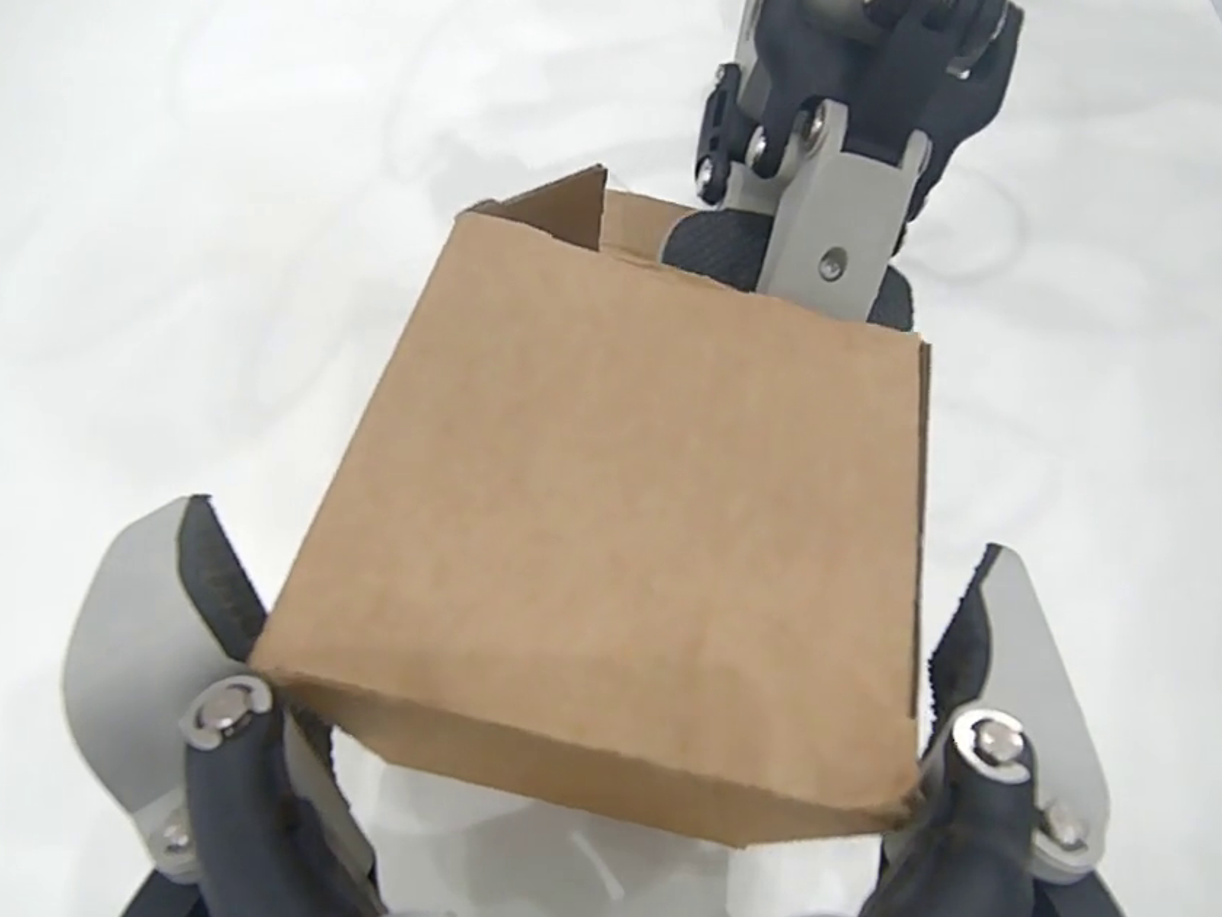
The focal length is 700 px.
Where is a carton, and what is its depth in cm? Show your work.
Position in the image: (623, 555)
Edges: (364, 412), (917, 676)
Size in pixels = √((917 − 364)² + (676 − 412)²) = 613 px
Actual size ≈ 8.2 cm
Distance from the camera = focal length × actual size ÷ size in pixels = 700 × 8.2 ÷ 613 = 9.4 cm
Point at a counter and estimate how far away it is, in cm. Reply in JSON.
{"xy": [26, 246], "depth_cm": 19.9}
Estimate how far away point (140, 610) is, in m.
0.080
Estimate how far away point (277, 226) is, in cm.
21.3
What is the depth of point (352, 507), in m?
0.088
